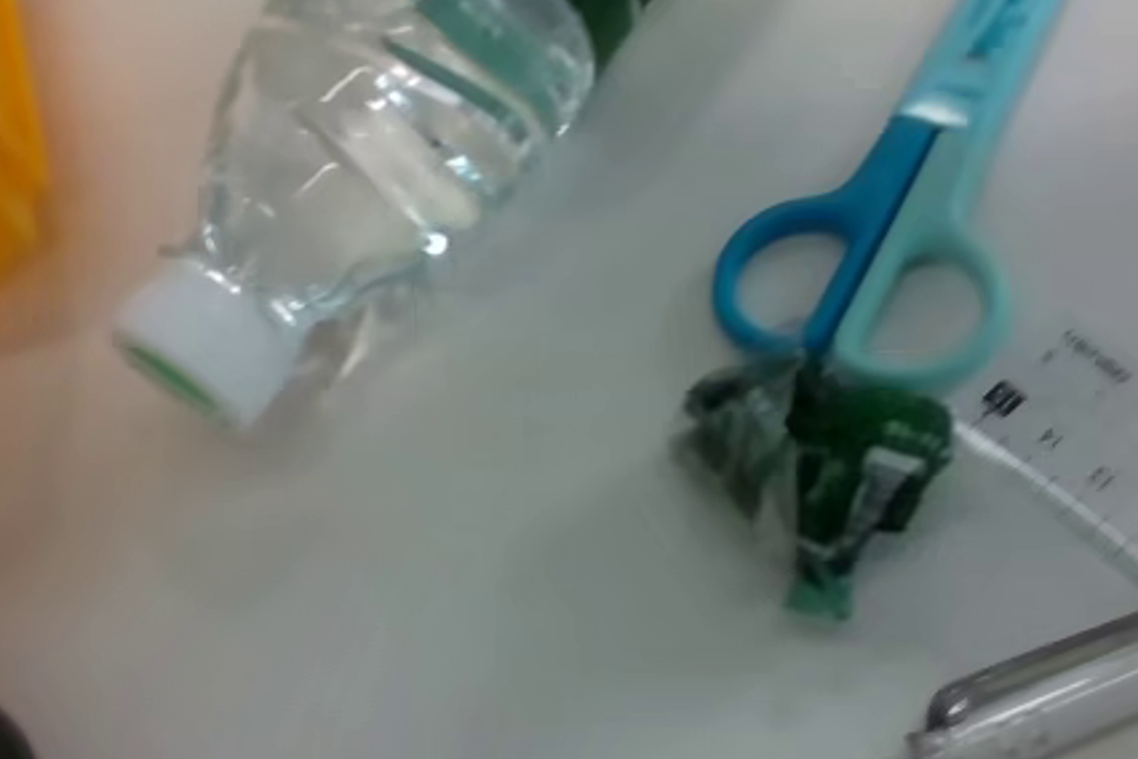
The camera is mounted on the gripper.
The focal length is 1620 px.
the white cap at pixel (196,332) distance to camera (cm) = 28
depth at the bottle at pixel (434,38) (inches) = 11
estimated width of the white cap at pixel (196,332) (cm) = 2
